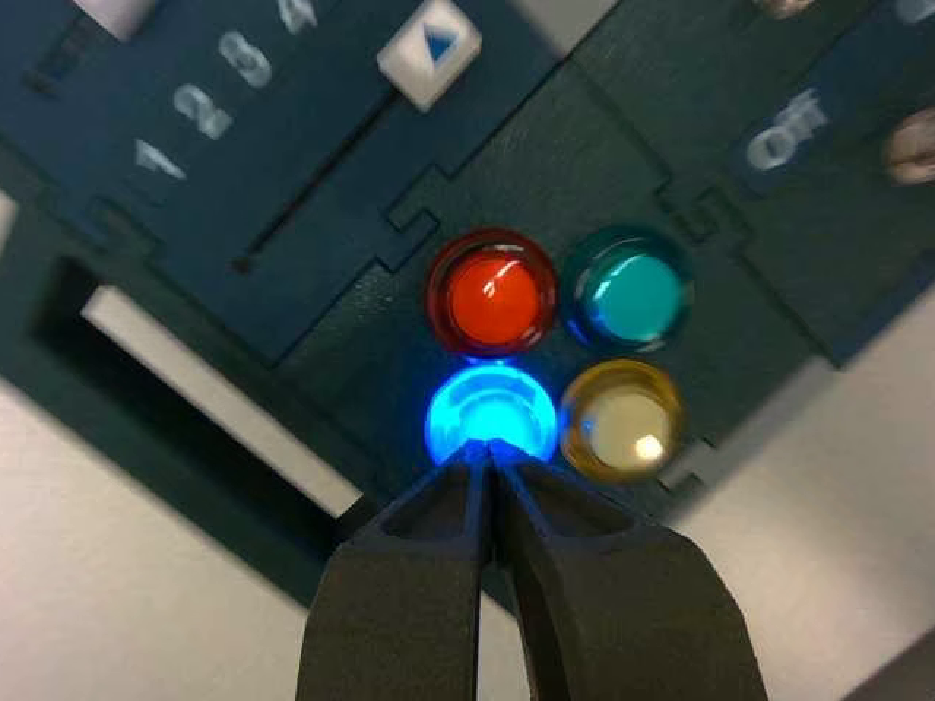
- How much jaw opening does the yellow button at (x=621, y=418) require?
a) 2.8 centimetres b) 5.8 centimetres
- a
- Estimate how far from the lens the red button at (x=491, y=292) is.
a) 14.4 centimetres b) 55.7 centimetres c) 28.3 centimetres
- a
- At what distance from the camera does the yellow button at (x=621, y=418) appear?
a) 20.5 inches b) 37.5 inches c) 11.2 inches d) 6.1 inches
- d
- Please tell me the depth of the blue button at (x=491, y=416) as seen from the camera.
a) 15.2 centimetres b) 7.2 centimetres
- a
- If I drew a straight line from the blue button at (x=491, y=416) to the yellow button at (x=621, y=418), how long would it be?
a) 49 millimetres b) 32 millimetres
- b
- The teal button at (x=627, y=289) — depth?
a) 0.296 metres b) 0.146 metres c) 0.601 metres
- b
